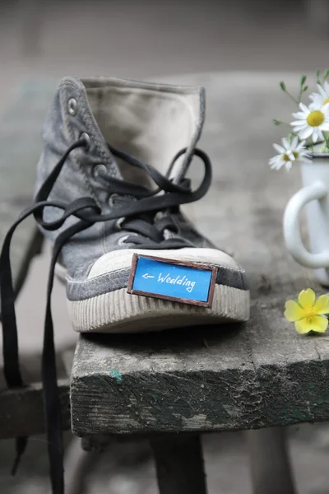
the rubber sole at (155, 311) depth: 0.54 m
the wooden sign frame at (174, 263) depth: 0.55 m
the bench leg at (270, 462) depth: 0.89 m
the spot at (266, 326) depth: 0.60 m
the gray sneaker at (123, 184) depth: 0.66 m
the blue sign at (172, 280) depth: 0.54 m
